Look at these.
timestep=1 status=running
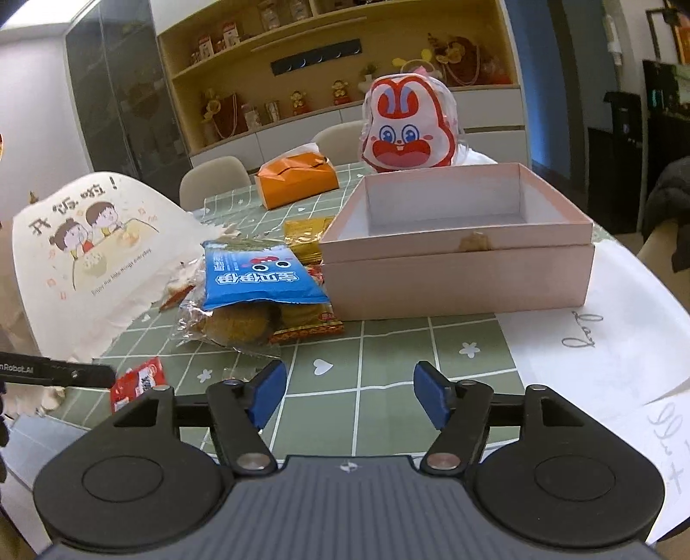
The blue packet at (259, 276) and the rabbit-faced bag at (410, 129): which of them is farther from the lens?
the rabbit-faced bag
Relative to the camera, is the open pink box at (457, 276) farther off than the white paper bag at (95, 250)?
no
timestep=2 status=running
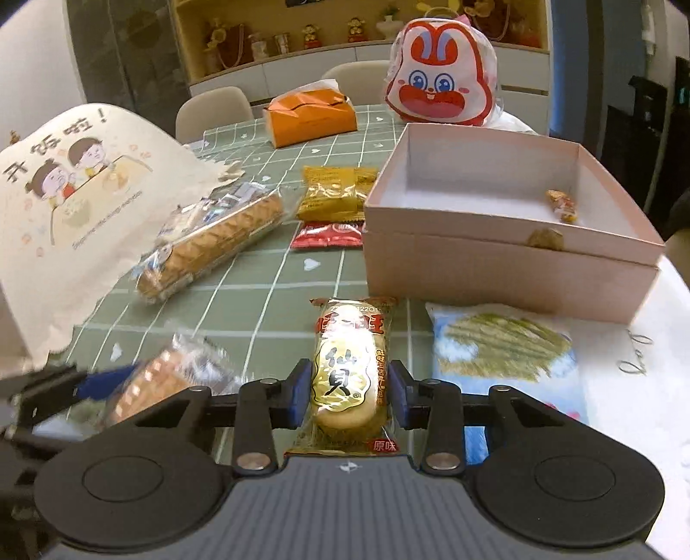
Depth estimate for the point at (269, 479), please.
5.1 cm
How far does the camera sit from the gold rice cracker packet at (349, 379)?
11.8 cm
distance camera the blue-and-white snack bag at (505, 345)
15.5 cm
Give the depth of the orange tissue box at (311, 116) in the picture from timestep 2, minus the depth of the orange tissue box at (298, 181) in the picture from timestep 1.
-10.2 cm
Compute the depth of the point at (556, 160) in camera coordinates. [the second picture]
27.2 cm
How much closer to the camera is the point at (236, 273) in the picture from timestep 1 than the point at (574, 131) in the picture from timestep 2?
196.7 cm
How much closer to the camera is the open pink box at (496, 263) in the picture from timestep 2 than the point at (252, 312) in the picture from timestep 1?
6.3 cm
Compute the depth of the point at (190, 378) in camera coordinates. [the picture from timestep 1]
23.5 cm
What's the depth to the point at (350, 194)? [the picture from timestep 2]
28.2 cm
